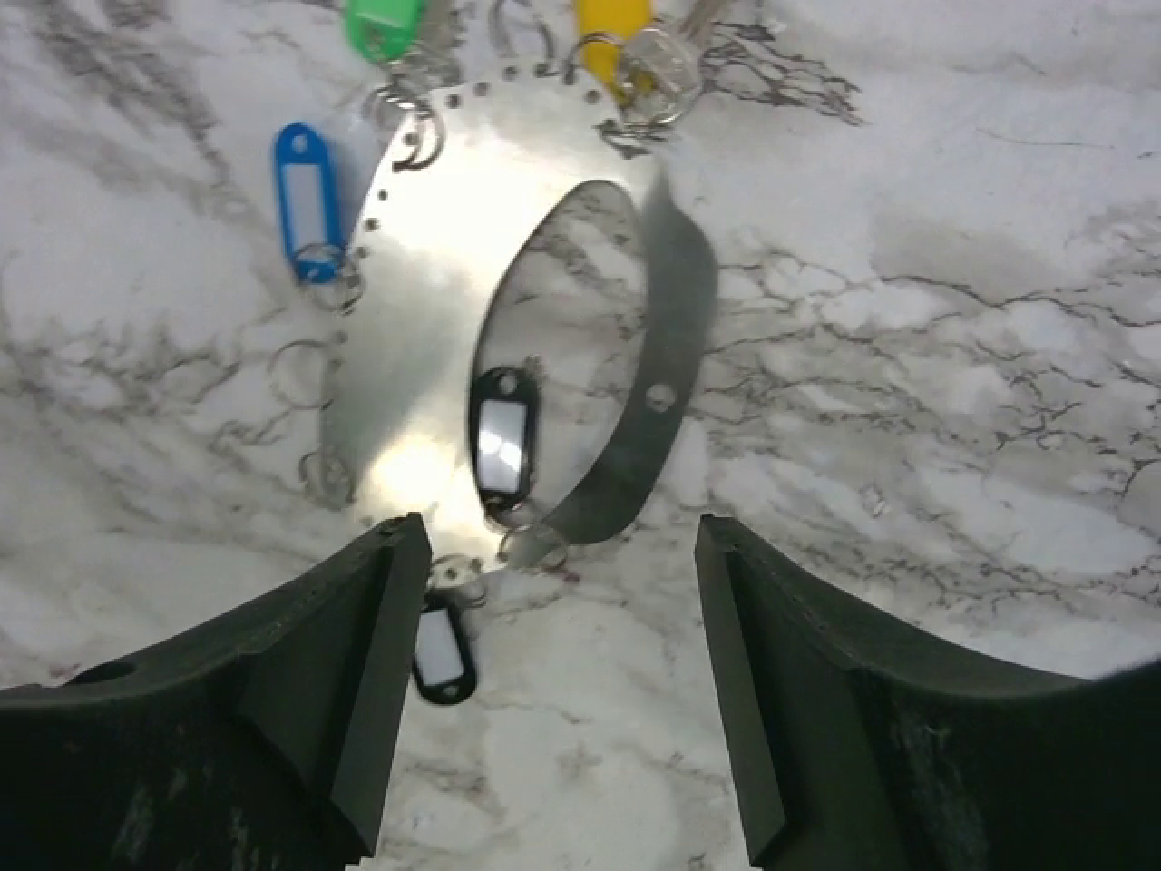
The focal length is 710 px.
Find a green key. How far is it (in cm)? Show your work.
Position in the image: (392, 28)
Endpoints: (345, 30), (418, 30)
Apparent size = 418 - 345 = 73 px
Physical size ≈ 2.4 cm
Depth = focal length × physical size / apparent size = 710 × 2.4 / 73 = 23.3 cm
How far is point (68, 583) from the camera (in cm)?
27.2
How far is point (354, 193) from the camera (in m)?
0.23
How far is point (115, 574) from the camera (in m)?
0.27
